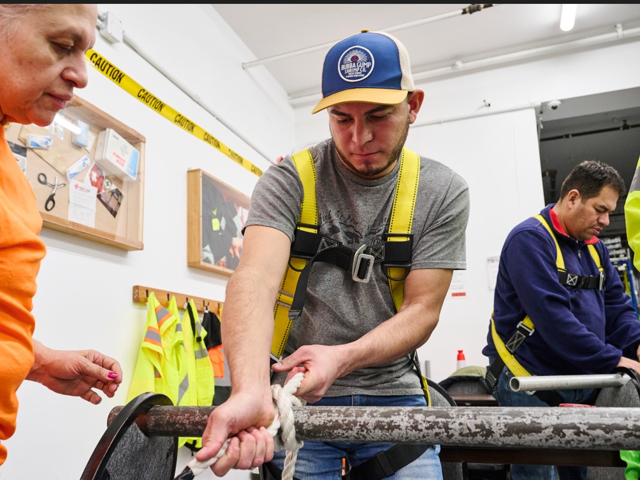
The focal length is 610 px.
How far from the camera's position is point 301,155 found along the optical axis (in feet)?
5.11

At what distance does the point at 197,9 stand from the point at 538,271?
3114mm

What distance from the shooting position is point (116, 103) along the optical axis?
3.26 meters

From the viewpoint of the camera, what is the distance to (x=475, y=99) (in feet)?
18.6

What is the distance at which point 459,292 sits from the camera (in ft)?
17.5

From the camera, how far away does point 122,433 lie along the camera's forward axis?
40.1 inches

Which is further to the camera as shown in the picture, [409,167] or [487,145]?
[487,145]

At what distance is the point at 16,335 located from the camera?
95 centimetres

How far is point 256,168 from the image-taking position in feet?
17.0

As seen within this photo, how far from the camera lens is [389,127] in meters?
1.49

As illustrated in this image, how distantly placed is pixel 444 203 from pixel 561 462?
0.86 m

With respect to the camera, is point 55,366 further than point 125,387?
No

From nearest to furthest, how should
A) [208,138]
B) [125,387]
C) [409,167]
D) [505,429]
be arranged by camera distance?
[505,429]
[409,167]
[125,387]
[208,138]

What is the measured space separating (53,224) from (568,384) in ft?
7.05

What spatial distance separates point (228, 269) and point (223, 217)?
15.0 inches

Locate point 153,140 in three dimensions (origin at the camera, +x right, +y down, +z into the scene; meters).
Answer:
(-1.01, -0.60, 3.60)

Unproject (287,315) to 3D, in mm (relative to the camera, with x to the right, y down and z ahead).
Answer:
(-78, 178, 1433)

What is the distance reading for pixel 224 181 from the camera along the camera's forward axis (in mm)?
4461

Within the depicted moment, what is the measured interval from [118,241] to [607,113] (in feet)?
14.5

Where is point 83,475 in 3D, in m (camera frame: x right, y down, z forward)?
(-0.38, 0.38, 0.95)

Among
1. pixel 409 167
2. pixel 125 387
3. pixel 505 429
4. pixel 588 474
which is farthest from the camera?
pixel 125 387

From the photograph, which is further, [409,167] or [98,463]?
[409,167]

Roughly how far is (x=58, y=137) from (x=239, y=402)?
218 centimetres
